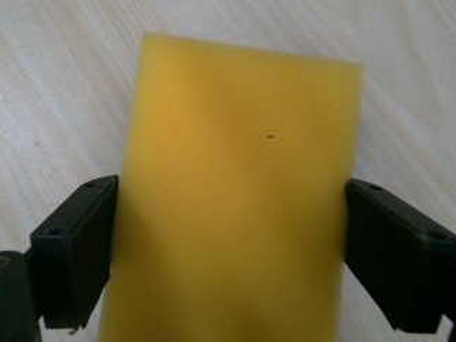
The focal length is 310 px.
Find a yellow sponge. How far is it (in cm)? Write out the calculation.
Location: (231, 223)
Endpoints: (120, 186), (345, 218)
Size in the image = sqrt((345 - 120)^2 + (218 - 186)^2) = 227 px
Real size ≈ 5.9 cm
Distance from the camera = focal length * real size / size in the image = 310 * 5.9 / 227 = 8.1 cm
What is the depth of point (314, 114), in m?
0.080
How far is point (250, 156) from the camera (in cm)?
7.9
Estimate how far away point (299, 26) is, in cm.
13.0
